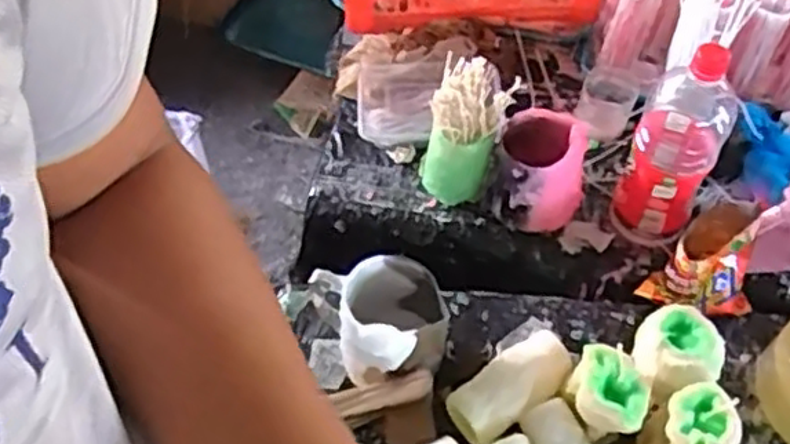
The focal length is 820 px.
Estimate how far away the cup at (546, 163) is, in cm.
84.9
